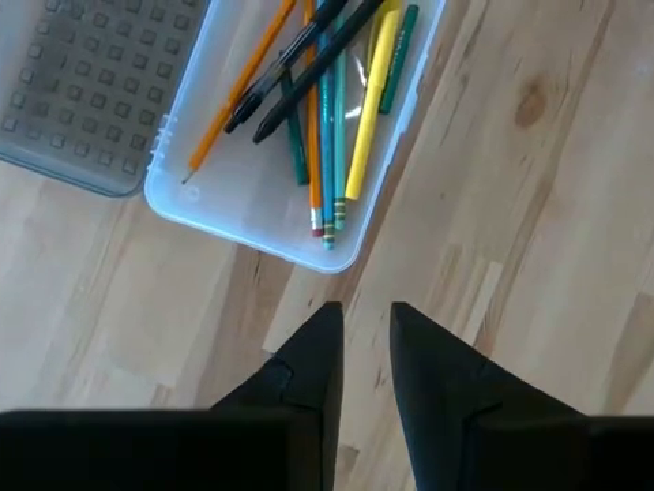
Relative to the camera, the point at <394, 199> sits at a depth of 11.8 in.
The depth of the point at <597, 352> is 11.9 in.
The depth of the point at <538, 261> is 11.9 in.
